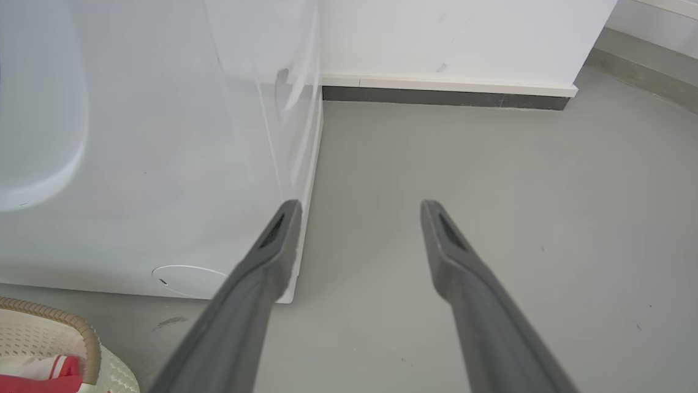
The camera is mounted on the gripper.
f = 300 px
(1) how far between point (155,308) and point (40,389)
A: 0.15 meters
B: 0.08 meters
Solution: A
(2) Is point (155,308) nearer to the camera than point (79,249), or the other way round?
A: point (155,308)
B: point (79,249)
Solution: B
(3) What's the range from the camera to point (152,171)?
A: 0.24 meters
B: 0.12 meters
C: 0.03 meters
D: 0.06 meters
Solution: A
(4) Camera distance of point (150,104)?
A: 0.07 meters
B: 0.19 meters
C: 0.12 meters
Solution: B
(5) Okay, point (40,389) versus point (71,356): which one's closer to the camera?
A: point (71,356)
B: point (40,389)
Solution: B
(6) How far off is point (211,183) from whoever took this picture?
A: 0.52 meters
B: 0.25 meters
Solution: B
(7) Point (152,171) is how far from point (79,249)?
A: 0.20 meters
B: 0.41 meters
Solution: A
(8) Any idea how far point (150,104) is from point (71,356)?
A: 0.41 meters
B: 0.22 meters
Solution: A
